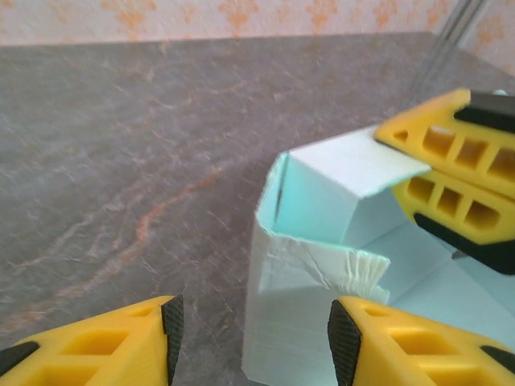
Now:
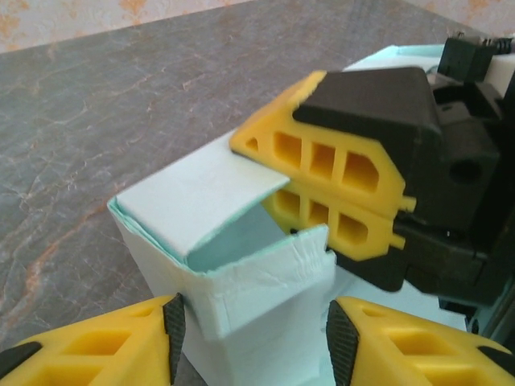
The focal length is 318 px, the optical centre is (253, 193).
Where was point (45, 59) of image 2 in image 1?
[158, 52]
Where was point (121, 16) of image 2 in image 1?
[224, 28]
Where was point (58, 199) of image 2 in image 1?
[165, 170]
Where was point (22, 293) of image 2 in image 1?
[133, 239]
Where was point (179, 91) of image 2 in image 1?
[271, 100]
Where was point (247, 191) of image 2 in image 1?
[395, 178]
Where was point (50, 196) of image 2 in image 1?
[158, 165]
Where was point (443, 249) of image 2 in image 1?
moved
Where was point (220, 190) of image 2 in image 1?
[372, 173]
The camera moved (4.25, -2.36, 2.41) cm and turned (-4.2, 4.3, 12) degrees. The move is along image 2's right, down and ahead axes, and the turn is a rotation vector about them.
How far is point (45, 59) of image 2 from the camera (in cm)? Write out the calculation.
Match in image 1: (158, 52)
Lens distortion: small
With the camera's turn undone = (158, 52) rotated by (4.2, -4.3, -12) degrees = (96, 46)
Shift in x = 96 - 45 = 51 px
Pixels from centre = 96 - 253 = -157 px
Depth = (focal length * move right - pixels from centre * move ahead) / shift = (318 * 4.25 - (-157) * 2.41) / 51 = (1351.5 - (-378.37)) / 51 = 1729.87 / 51 = 33.9 cm
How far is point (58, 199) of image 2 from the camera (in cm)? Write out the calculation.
Match in image 1: (165, 170)
Lens distortion: small
With the camera's turn undone = (165, 170) rotated by (4.2, -4.3, -12) degrees = (133, 168)
Shift in x = 133 - 58 = 75 px
Pixels from centre = 133 - 253 = -120 px
Depth = (focal length * move right - pixels from centre * move ahead) / shift = (318 * 4.25 - (-120) * 2.41) / 75 = (1351.5 - (-289.2)) / 75 = 1640.7 / 75 = 21.9 cm
